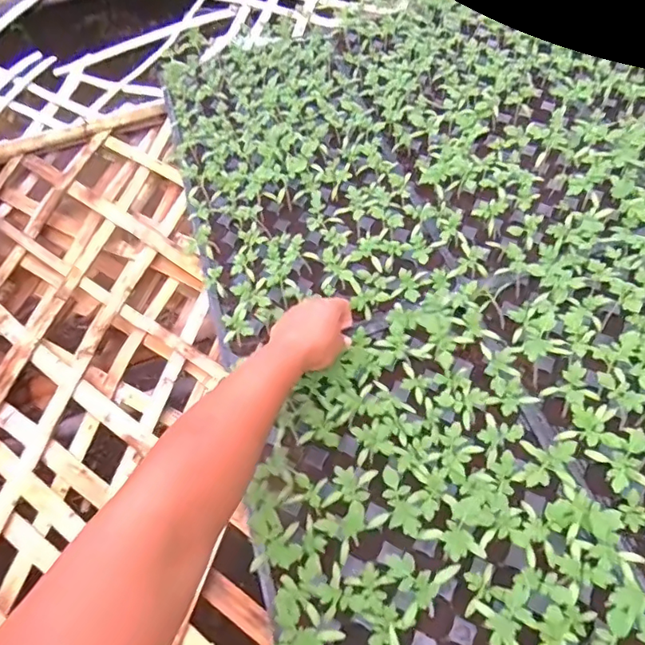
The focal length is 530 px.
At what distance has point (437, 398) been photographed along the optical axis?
1.606ft

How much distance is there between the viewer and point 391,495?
44.0cm

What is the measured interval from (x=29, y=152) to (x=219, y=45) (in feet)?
1.425

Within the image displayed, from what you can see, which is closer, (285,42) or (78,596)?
(78,596)

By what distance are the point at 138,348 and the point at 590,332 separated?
52.2 centimetres

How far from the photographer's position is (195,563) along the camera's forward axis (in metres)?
0.305

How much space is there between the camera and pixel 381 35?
2.674 ft

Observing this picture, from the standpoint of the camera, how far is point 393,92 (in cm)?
73.7

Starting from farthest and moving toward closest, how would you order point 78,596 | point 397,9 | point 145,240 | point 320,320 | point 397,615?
point 397,9 → point 145,240 → point 320,320 → point 397,615 → point 78,596

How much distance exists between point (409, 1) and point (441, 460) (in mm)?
728

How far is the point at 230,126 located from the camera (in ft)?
2.447

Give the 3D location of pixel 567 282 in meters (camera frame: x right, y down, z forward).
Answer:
(0.252, -0.041, 0.543)

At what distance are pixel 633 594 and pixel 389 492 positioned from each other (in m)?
0.185

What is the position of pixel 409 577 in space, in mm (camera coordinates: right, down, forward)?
(66, 193, 402)

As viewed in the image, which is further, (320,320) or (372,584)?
(320,320)

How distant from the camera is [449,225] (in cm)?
61.6

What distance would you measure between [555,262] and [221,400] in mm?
399

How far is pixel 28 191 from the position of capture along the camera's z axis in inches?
34.25

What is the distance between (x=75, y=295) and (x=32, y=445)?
0.693 feet

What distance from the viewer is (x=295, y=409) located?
505 millimetres

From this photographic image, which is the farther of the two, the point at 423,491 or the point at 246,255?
the point at 246,255

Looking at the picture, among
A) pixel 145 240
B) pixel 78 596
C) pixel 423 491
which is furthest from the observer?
pixel 145 240

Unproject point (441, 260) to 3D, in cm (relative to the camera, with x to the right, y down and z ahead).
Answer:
(14.4, -7.5, 64.2)
